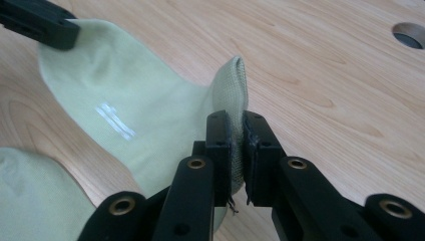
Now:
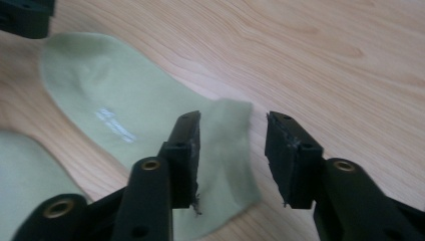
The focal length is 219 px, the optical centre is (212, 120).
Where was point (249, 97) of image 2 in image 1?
hidden
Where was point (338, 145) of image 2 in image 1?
hidden
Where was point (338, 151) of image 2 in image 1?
hidden
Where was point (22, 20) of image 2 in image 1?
moved
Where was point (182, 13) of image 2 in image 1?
[188, 58]
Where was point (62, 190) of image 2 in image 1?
[81, 207]
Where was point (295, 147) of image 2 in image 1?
on the gripper
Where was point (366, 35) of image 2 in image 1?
[337, 89]
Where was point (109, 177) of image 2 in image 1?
hidden
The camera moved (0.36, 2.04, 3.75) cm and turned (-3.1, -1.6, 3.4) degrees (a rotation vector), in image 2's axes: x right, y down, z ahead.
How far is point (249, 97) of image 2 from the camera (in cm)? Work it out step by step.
Same point in image 1: hidden, so can't triangulate
Depth ~ 17.0 cm
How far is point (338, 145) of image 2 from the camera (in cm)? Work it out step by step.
Same point in image 1: hidden, so can't triangulate
Depth ~ 15.1 cm
